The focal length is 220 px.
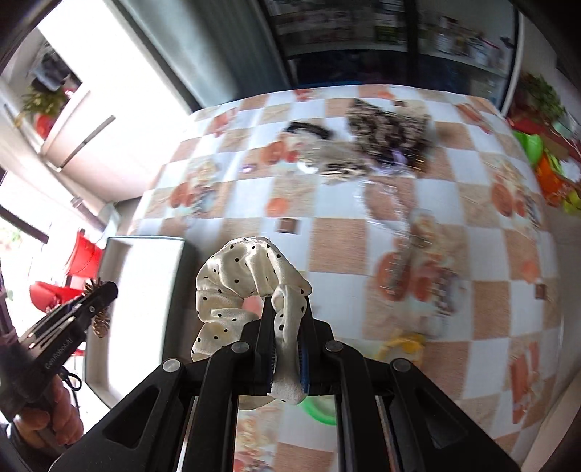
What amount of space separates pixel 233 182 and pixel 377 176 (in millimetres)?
229

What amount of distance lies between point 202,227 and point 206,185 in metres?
0.092

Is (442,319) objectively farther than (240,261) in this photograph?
Yes

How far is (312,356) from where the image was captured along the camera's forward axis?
7.5 centimetres

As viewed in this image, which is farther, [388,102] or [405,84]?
[405,84]

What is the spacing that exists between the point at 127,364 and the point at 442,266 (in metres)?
0.487

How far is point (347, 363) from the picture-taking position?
0.067m

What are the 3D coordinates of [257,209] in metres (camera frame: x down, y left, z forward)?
(-0.055, 0.039, 0.318)

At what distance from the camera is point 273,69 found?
0.591 meters

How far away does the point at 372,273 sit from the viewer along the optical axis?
9.13 inches

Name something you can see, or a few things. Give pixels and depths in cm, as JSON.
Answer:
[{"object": "worktop", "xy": [472, 232], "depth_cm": 20.3}]

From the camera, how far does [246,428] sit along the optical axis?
0.198 metres

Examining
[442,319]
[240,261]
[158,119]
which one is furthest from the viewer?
[158,119]

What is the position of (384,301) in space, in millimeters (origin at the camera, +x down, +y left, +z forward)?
(57, -106, 215)

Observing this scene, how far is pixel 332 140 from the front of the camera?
33.1 centimetres

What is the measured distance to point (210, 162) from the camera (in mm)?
408

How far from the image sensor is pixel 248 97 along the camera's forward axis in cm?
48.4

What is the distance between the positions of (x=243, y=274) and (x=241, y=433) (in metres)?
0.216
